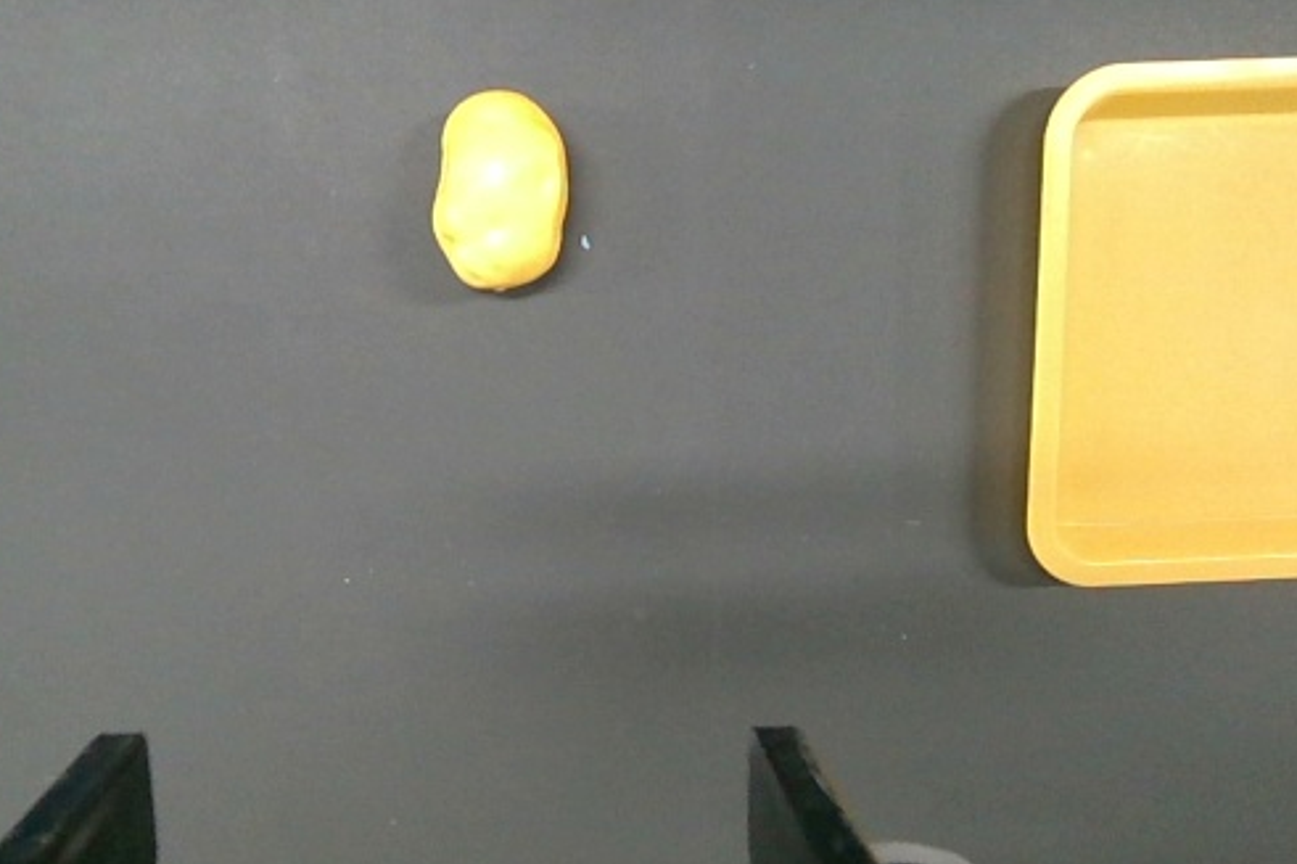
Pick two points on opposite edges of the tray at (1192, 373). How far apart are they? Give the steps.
True span ≈ 26.1 cm
Opposite edges: (1191, 62), (1191, 579)
Apparent span = 579 − 62 = 517 px
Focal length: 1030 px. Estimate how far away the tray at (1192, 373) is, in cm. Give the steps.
Depth = focal length × true span / apparent span = 1030 × 26.1 / 517 = 52.0 cm
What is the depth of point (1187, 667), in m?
0.570
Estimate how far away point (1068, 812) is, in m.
0.583
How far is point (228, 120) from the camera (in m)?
0.515
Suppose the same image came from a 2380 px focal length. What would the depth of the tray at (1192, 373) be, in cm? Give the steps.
Depth = focal length × true span / apparent span = 2380 × 26.1 / 517 = 120.2 cm
